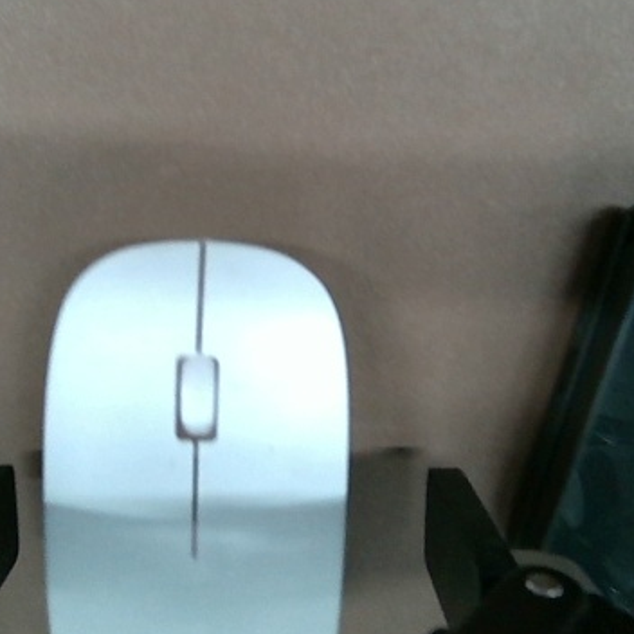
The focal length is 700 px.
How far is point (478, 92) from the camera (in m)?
0.138
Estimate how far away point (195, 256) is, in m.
0.127
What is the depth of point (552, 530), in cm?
13.6
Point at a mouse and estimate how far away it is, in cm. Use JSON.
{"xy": [197, 424], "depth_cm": 12.3}
